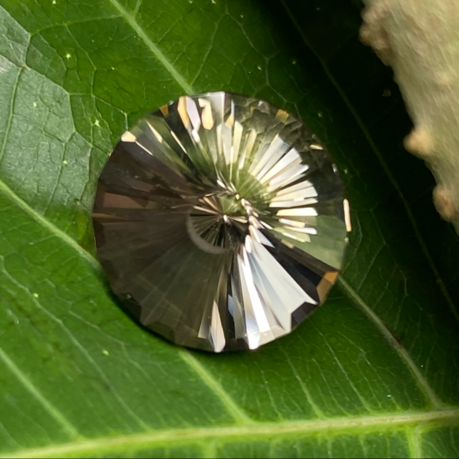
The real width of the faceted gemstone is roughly 15 mm.
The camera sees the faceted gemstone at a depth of 46 mm.
